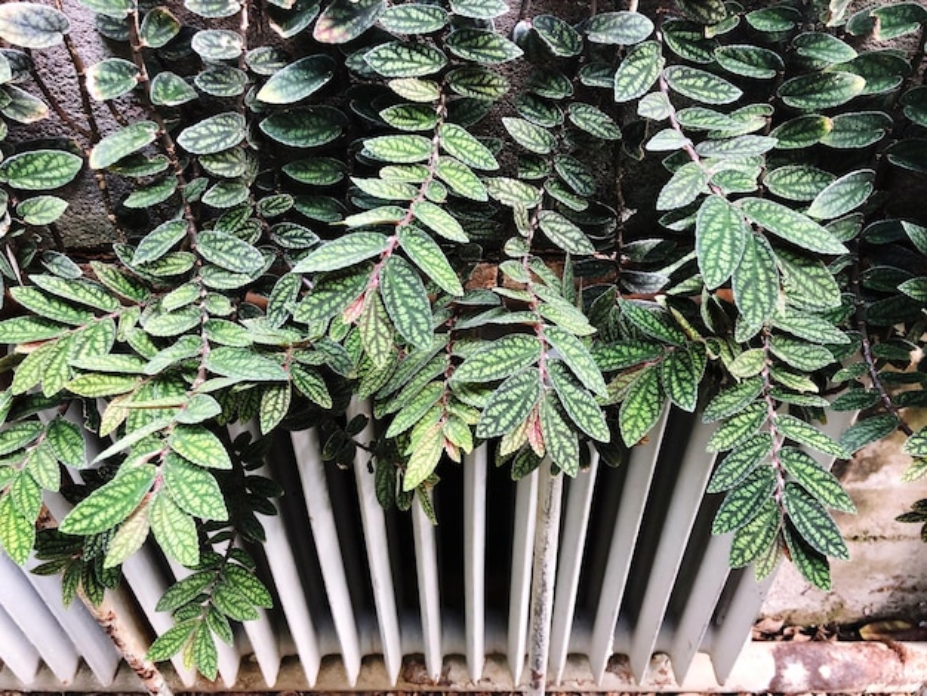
Q1. Not the length, the width: how wide is the vertical pipe at (x=378, y=547)? Use centimetres. Reply in plain English.
A1. In reality, the vertical pipe at (x=378, y=547) is 2.9 cm wide.

Q2. The green leaf at (x=791, y=225) — how long is it? Use centimetres. Reply in plain English.
A2. At full length, the green leaf at (x=791, y=225) measures close to 10.5 cm.

Q3. Tell me: the vertical pipe at (x=378, y=547) or the thin branch at (x=868, y=350), which is nearer the camera? Reply in plain English.
A3. Of the thin branch at (x=868, y=350) and the vertical pipe at (x=378, y=547), the one nearer the lens is the thin branch.

Q4. Tell me the distance from the viewpoint to the green leaf at (x=791, y=225). Use centimetres. Reply in plain English.
A4. The distance between the lens and the green leaf at (x=791, y=225) is 100.6 cm.

Q5. What is the length of the dark green leaf at (x=110, y=502) at its widest or tallest, whichever is longer? Use centimetres. Reply in plain English.
A5. The actual length of the dark green leaf at (x=110, y=502) is close to 9.8 cm.

Q6. What's the distance from my viewpoint to the dark green leaf at (x=110, y=502)? Use centimetres. Reply in plain English.
A6. The z-distance from the camera to the dark green leaf at (x=110, y=502) is 100.3 cm.

